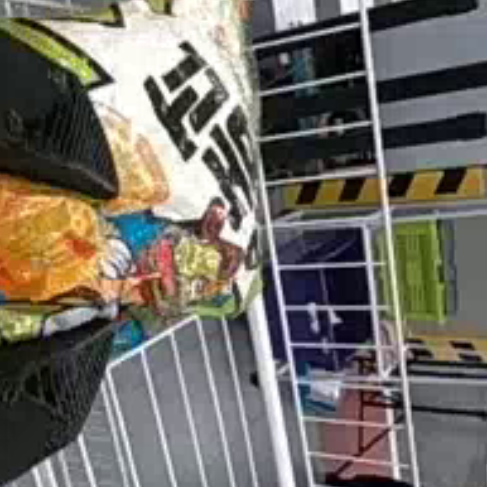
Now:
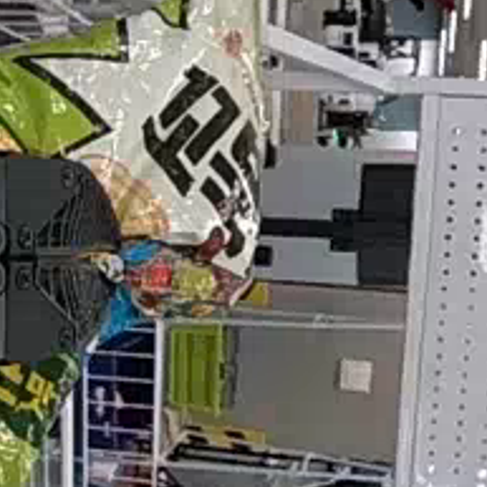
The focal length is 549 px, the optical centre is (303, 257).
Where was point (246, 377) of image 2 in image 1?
[466, 280]
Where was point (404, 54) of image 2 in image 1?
out of view
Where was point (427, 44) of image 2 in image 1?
out of view
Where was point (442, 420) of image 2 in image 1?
out of view
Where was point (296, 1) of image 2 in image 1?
out of view
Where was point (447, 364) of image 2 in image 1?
out of view
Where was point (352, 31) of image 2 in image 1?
out of view
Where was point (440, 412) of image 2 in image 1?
out of view
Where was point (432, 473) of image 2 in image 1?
out of view
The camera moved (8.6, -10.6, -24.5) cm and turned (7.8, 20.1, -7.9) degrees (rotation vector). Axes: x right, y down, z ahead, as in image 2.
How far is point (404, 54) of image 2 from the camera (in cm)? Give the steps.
Match in image 1: out of view, so can't triangulate
Estimated depth ≈ 874.7 cm
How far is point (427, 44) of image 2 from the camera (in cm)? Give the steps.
Match in image 1: out of view, so can't triangulate
Estimated depth ≈ 823.1 cm
